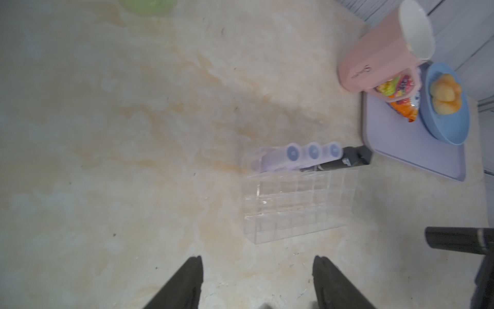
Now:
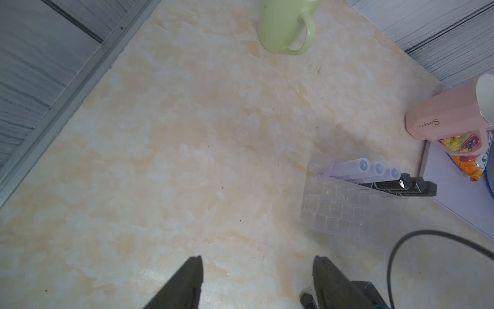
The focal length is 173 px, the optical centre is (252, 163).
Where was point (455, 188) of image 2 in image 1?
[397, 133]
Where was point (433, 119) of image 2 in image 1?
[363, 65]
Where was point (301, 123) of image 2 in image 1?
[215, 109]
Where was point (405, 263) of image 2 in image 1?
[366, 228]
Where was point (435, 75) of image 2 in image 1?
[359, 15]
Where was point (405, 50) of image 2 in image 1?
out of view
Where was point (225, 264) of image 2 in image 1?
out of view
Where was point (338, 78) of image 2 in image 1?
[251, 38]
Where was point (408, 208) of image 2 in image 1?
[358, 170]
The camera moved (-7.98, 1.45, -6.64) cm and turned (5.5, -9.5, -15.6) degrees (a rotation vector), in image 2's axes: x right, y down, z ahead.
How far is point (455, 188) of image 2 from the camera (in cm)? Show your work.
In image 1: (397, 133)
Lens distortion: small
Without the rotation = (397, 133) rotated by (-5.5, 9.5, 15.6) degrees = (455, 197)
Disparity in y = 197 - 188 = 9 px, too small to triangulate
Depth ~ 37.2 cm
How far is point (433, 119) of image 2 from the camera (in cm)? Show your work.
In image 1: (363, 65)
Lens distortion: small, but non-square pixels can throw off triangulation
Depth ~ 31.1 cm
